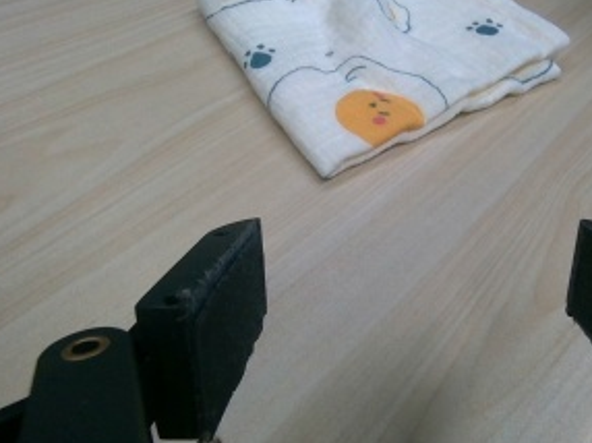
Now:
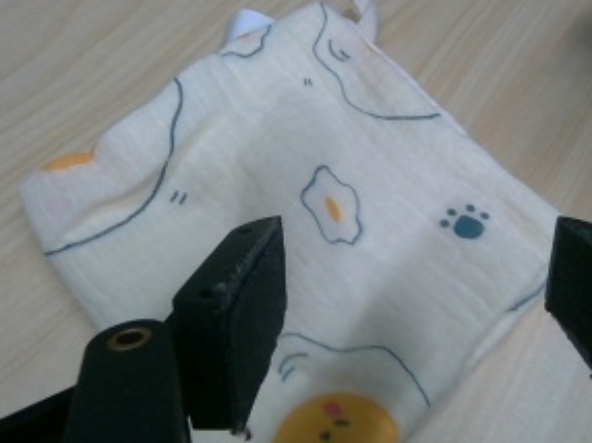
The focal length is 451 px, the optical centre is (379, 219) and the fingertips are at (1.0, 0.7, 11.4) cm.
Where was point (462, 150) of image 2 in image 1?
out of view
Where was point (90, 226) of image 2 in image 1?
out of view
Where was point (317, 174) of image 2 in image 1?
out of view
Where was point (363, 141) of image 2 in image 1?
out of view
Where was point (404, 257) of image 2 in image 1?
[440, 41]
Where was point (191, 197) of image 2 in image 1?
out of view
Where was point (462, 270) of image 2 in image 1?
[480, 50]
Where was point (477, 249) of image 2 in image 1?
[492, 40]
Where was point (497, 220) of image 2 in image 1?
[508, 28]
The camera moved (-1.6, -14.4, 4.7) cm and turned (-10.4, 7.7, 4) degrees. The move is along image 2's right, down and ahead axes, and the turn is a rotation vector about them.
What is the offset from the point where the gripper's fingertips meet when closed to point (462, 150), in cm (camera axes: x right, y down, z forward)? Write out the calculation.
Same point in image 1: out of view, so can't triangulate
Depth by eye: about 17.7 cm
Right of the camera = (x - centre x) * depth / focal length = (462 - 379) * 17.7 / 451 = 3.3 cm
Down from the camera = (y - centre y) * depth / focal length = (150 - 219) * 17.7 / 451 = -2.7 cm
From the fingertips = (right, down, depth) - fingertips = (3.3, -2.7, 17.7) - (1.0, 0.7, 11.4) = (2.3, -3.4, 6.3) cm
Between the fingers? no
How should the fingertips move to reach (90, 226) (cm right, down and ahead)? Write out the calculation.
Same point in image 1: out of view, so can't triangulate
Depth by eye: about 14.0 cm
Right of the camera = (x - centre x) * depth / focal length = (90 - 379) * 14.0 / 451 = -9.0 cm
Down from the camera = (y - centre y) * depth / focal length = (226 - 219) * 14.0 / 451 = 0.2 cm
From the fingertips = (right, down, depth) - fingertips = (-9.0, 0.2, 14.0) - (1.0, 0.7, 11.4) = (-10.0, -0.5, 2.6) cm
Between the fingers? no
